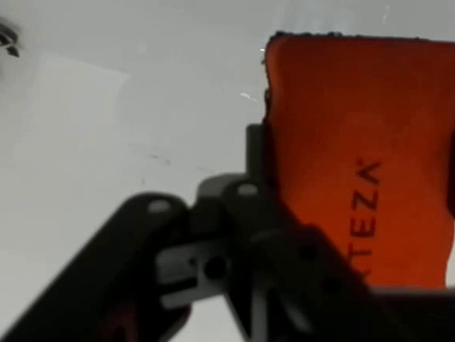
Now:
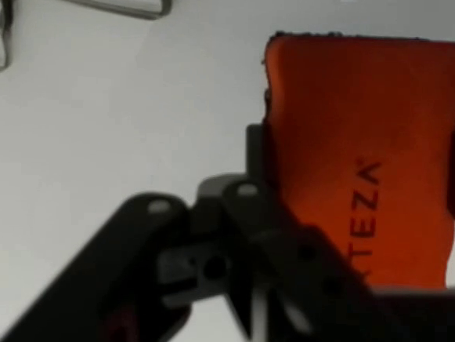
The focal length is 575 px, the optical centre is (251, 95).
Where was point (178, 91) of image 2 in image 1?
[19, 149]
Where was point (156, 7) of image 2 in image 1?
out of view
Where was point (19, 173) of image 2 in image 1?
out of view
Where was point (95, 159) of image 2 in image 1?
out of view
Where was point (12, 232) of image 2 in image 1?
out of view
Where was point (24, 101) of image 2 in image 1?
out of view
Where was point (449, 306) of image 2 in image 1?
on the gripper
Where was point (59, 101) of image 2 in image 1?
out of view
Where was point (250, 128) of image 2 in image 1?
on the gripper
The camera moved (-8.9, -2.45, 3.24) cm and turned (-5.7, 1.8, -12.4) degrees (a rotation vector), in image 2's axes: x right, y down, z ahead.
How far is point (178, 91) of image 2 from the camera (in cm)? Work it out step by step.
Match in image 1: (19, 149)
Lens distortion: small
With the camera's turn undone = (19, 149) rotated by (5.7, -1.8, 12.4) degrees = (-2, 39)
Shift in x = -2 − 178 = -180 px
Pixels from centre = -2 − 251 = -253 px
Depth = (focal length × move right − pixels from centre × move ahead) / shift = (575 × (-8.9) − (-253) × 3.24) / (-180) = (-5117.5 − (-819.72)) / (-180) = -4297.78 / (-180) = 23.9 cm
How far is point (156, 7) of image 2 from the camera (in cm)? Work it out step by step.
Match in image 1: out of view, so can't triangulate
Estimated depth ≈ 23.3 cm
